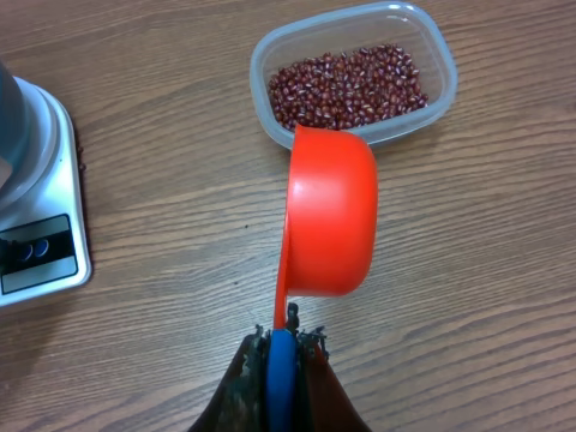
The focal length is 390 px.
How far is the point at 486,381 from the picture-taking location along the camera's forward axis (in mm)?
305

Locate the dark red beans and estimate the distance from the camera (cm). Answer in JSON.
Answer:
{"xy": [349, 87], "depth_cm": 33.9}

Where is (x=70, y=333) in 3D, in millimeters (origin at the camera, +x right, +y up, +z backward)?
(-187, -101, -335)

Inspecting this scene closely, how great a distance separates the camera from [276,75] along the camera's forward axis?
346 millimetres

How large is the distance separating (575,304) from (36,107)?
49.9cm

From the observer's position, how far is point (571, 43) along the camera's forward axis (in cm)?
39.1

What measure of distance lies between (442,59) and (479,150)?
0.099 metres

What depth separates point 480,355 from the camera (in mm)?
311

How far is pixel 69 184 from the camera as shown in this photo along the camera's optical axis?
1.154ft

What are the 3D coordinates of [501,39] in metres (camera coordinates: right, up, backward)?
(0.221, 0.183, -0.397)

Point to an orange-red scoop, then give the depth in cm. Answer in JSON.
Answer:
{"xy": [331, 216], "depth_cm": 10.2}

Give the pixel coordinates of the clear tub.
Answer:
(439,90)

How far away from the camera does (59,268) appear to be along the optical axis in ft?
1.101

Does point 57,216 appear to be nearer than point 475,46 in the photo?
Yes

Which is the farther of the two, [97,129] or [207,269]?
[97,129]

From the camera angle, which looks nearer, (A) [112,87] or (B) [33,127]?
(B) [33,127]

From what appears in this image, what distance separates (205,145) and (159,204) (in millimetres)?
72

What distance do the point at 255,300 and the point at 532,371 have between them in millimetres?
230

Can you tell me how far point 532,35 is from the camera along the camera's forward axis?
1.301 feet

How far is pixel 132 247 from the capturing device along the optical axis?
13.94 inches
